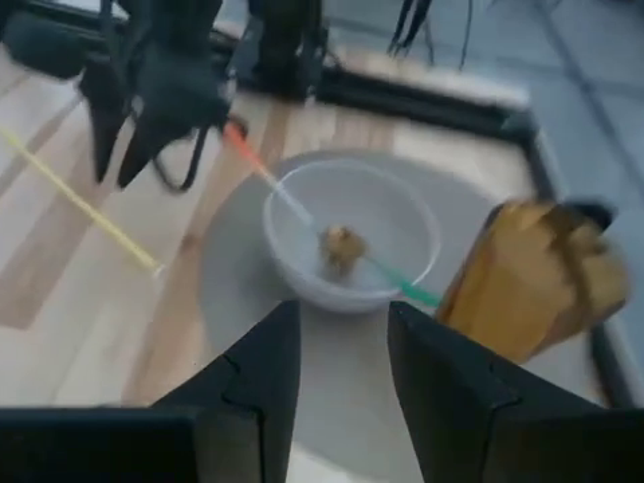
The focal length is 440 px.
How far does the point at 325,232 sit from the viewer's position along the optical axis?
1.430 feet

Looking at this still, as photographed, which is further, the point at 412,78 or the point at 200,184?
the point at 412,78

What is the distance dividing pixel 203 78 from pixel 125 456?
0.982 feet

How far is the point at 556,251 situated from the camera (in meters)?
0.276

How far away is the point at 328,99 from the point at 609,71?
3.268 meters

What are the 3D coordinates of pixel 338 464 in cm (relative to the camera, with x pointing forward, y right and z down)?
(30.4, 1.2, 15.5)

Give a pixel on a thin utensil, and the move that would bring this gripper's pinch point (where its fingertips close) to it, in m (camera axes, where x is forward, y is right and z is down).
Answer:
(317, 220), offset (0.329, -0.011, -0.040)

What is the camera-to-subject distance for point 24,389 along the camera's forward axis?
0.294 meters

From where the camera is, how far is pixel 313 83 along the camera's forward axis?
0.582 metres

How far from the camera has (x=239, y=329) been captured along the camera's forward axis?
35.7 centimetres

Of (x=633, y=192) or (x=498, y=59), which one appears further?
(x=498, y=59)

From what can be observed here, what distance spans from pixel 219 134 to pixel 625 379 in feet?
1.548

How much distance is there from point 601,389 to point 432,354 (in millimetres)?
400

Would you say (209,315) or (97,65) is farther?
(209,315)

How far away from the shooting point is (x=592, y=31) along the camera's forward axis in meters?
3.464

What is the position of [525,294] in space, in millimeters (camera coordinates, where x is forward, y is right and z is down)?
(250, 114, 30)

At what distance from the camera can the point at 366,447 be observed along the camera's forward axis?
31.6 cm

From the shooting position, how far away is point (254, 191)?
0.463 metres
